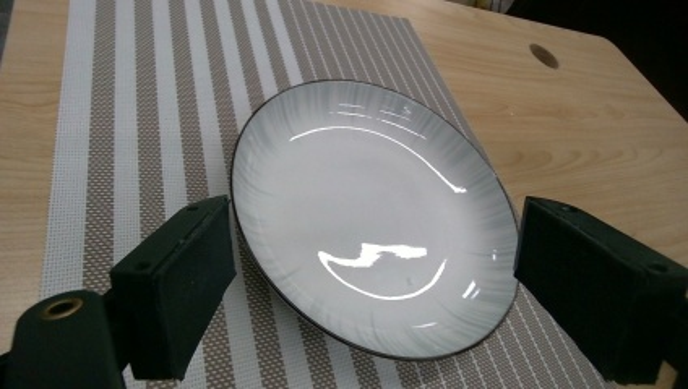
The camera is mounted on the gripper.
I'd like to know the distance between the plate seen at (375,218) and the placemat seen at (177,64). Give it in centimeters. 16.6 cm
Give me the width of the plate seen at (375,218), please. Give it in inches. 6.7 in
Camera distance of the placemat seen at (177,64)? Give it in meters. 0.233 m
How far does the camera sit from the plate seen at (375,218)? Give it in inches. 8.8 in
